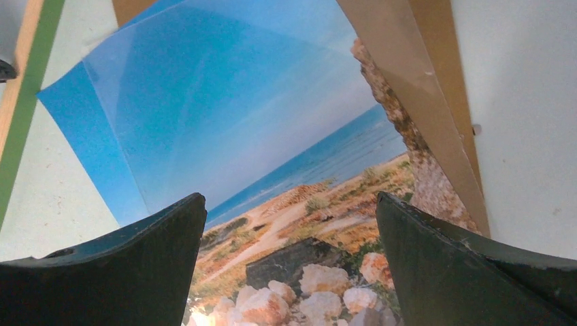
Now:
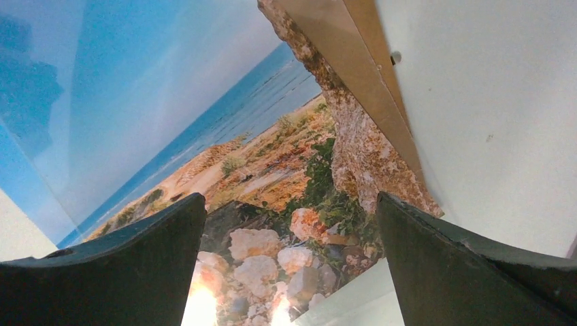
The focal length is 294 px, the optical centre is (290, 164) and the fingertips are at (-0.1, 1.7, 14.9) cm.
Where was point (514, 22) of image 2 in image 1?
out of view
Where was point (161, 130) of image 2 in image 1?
[256, 164]
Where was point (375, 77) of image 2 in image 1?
[456, 144]
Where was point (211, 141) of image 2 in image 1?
[300, 181]
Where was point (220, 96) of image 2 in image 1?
[315, 143]
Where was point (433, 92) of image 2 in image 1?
[507, 163]
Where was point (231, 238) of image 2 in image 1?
[303, 271]
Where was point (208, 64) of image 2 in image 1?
[309, 114]
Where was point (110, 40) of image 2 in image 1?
[226, 82]
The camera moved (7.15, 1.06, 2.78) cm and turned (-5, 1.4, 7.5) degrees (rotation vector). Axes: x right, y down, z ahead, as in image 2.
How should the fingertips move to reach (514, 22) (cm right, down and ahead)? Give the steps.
In image 1: out of view, so can't triangulate
Depth by eye ~ 23.1 cm
Right of the camera ~ 17.8 cm
Down from the camera ~ -11.4 cm
Offset = (right, down, depth) - fingertips = (17.8, -11.4, 23.1) - (-0.1, 1.7, 14.9) = (17.9, -13.1, 8.2) cm
Between the fingers? no
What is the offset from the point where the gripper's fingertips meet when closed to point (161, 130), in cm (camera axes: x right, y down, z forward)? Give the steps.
In image 1: (256, 164)
Lens distortion: small
Corrected for the turn = (256, 164) rotated by (5, -1.4, -7.5) degrees = (247, 143)
Disparity in x = 247 - 161 = 86 px
Pixels from centre = 247 - 290 = -43 px
Depth = (focal length * move right - pixels from centre * move ahead) / disparity = (294 * 7.15 - (-43) * 2.78) / 86 = (2102.1 - (-119.54)) / 86 = 2221.64 / 86 = 25.8 cm
Right of the camera = (x - centre x) * depth / focal length = (161 - 290) * 25.8 / 294 = -11.3 cm
Down from the camera = (y - centre y) * depth / focal length = (130 - 164) * 25.8 / 294 = -3.0 cm
Offset = (right, down, depth) - fingertips = (-11.3, -3.0, 25.8) - (-0.1, 1.7, 14.9) = (-11.2, -4.7, 10.9) cm
Between the fingers? no
